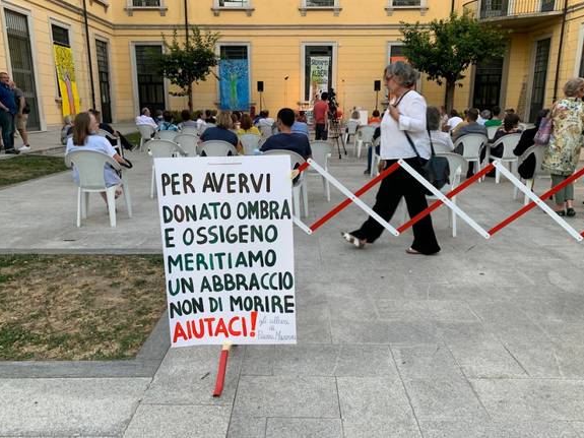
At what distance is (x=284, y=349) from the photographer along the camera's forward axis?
2.65 m

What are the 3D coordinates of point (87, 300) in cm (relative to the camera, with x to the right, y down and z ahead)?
(-149, 59, 332)

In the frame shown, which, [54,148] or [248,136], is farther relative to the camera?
[54,148]

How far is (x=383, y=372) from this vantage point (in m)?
2.40

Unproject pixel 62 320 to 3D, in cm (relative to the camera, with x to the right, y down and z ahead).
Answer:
(-152, 67, 301)

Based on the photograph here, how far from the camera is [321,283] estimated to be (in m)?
3.64

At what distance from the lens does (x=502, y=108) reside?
24.6 metres

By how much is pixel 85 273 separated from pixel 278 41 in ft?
73.5

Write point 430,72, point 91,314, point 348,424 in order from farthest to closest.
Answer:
point 430,72
point 91,314
point 348,424

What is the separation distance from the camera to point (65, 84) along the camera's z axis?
18317 mm

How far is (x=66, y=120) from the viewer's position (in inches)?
393

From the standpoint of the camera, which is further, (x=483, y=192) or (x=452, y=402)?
(x=483, y=192)

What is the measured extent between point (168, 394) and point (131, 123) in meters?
24.2

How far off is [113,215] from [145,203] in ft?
4.01

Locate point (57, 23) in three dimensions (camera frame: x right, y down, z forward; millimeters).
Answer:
(-9111, -7571, 17693)

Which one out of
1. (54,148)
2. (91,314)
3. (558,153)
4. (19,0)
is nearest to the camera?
(91,314)

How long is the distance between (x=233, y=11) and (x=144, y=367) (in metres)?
24.2

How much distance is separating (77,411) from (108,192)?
3.55m

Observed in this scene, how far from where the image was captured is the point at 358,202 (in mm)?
3706

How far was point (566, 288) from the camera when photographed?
352 centimetres

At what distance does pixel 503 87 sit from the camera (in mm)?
24342

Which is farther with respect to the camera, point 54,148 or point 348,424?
point 54,148

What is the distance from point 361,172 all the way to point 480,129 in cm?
241
